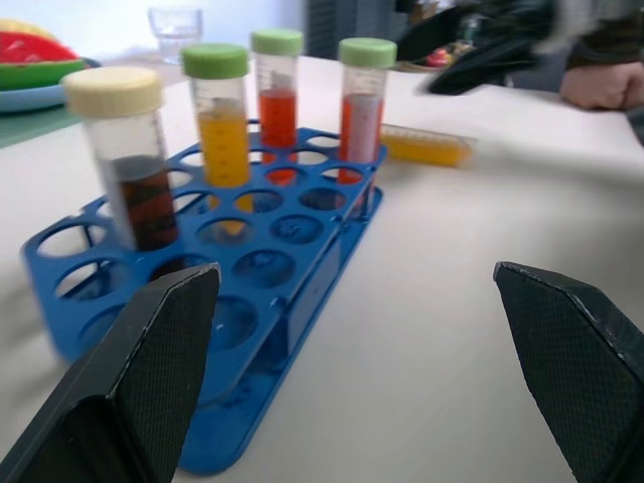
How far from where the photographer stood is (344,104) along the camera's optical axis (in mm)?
273

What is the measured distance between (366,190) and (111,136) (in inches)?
6.44

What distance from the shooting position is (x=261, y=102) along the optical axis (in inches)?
11.45

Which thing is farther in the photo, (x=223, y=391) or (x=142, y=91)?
(x=142, y=91)

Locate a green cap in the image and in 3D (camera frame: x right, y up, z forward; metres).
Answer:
[368, 53], at (0.029, 0.117, 0.247)

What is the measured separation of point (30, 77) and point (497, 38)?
1.542ft

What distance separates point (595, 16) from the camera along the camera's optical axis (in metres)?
0.276

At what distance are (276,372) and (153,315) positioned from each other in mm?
123

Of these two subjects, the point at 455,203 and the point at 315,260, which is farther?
the point at 455,203

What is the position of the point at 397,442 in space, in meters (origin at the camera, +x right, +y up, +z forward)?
(0.030, -0.081, 0.159)

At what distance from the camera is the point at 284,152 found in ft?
0.956

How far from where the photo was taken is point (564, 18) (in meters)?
0.264

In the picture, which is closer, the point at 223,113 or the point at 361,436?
the point at 361,436

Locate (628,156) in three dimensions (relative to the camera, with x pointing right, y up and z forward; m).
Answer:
(0.333, 0.092, 0.427)

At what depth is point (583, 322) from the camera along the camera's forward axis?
6.8 centimetres

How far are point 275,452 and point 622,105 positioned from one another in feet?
2.192

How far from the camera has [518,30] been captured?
276mm

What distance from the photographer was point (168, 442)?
0.229ft
